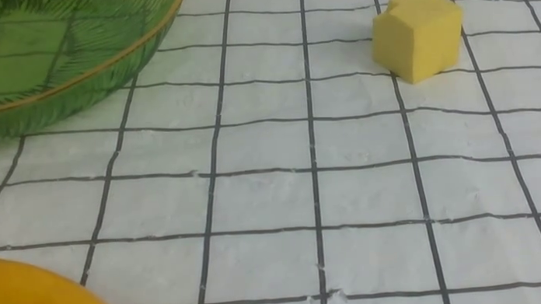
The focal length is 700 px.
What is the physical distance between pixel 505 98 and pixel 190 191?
17.7cm

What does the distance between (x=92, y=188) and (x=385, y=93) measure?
163mm

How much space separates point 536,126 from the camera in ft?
1.17

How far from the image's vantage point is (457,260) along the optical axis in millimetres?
290

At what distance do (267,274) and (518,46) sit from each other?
8.86 inches

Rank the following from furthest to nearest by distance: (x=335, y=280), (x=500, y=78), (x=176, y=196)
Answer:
(x=500, y=78)
(x=176, y=196)
(x=335, y=280)

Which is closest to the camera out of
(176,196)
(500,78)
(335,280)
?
(335,280)

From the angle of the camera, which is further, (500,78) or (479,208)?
(500,78)

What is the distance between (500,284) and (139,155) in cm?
18.7

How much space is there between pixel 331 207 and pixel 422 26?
11.7 centimetres

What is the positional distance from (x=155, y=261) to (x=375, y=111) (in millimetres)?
146

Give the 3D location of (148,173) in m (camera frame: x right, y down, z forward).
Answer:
(-0.059, 0.011, 0.352)

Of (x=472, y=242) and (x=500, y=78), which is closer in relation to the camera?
(x=472, y=242)

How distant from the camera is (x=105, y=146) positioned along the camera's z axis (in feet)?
1.22

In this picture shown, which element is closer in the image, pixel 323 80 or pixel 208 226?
pixel 208 226

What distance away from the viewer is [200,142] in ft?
1.21

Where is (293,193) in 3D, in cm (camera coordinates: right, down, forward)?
(1.1, 1.9, 33.2)

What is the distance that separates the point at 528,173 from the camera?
32.9 cm

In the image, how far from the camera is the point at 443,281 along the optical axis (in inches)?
11.09

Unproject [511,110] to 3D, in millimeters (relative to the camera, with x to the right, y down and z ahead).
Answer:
(128, -23, 370)

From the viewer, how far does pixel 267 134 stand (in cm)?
36.9

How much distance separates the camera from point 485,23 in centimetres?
44.1

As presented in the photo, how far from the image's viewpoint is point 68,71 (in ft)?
1.40
